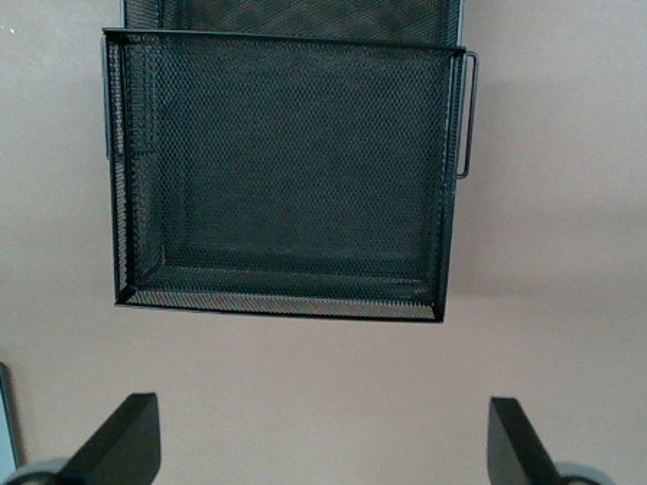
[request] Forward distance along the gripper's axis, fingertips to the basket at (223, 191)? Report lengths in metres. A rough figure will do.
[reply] 0.38 m or so.
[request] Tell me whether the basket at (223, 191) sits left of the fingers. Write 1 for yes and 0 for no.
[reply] 1
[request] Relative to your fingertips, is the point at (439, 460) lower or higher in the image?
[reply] The point at (439, 460) is lower in the image.
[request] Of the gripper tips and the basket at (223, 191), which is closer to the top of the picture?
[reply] The basket at (223, 191) is closer to the top edge than the gripper tips.
